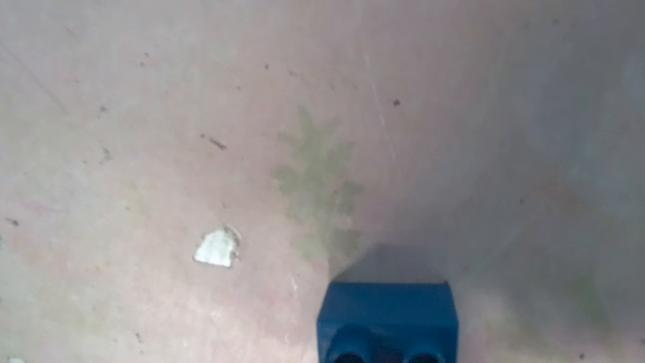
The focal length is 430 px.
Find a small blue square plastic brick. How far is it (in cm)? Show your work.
Location: (386, 328)
Opposite edges: (317, 335), (458, 336)
Size in the image = √((458 - 317)² + (336 - 335)²) = 141 px
Real size ≈ 3.1 cm
Distance = focal length · real size / size in the image = 430 · 3.1 / 141 = 9.5 cm
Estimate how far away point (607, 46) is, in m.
0.09
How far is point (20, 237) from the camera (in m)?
0.12
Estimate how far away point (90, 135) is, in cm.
10.7
